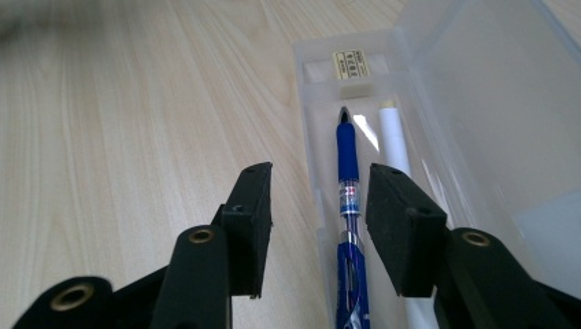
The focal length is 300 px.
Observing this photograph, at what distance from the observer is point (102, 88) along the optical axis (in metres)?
0.24

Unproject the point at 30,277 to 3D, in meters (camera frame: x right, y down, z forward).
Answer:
(-0.149, 0.065, 0.170)

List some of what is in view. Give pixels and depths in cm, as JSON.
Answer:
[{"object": "pencil case", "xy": [440, 111], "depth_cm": 16.9}, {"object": "white pen", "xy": [396, 145], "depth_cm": 17.3}, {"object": "small label", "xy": [350, 65], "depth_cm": 20.7}, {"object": "blue pen", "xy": [350, 226], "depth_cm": 15.4}]

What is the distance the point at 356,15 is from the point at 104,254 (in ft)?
0.84

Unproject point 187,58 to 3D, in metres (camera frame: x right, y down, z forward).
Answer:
(-0.086, -0.088, 0.247)

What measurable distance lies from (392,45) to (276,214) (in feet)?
0.47

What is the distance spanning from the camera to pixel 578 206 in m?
0.10

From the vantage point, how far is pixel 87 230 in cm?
18.1

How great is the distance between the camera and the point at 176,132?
8.28 inches

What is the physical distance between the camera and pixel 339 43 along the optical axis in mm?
223

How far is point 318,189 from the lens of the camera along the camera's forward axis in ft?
0.59

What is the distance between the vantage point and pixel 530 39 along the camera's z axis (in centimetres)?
11.5

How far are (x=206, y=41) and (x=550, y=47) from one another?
230 millimetres

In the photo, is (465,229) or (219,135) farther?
(219,135)

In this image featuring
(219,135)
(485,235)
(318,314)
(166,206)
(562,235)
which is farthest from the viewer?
(219,135)

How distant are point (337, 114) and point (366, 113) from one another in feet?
0.06

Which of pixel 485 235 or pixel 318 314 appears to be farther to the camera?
pixel 318 314

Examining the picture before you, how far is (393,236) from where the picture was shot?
0.08m
